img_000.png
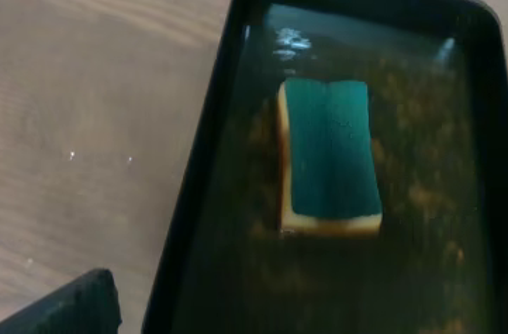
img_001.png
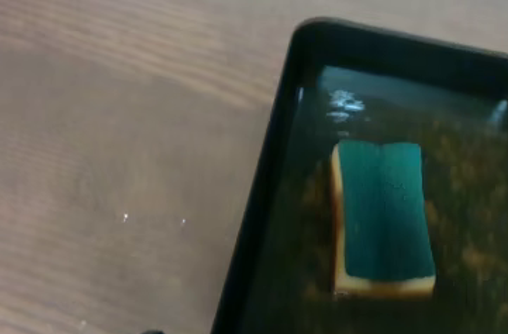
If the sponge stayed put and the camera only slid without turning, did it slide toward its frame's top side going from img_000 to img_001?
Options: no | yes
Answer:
yes
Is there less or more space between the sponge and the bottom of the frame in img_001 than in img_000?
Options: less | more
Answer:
less
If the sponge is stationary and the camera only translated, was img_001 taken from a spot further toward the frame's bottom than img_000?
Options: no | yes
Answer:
no
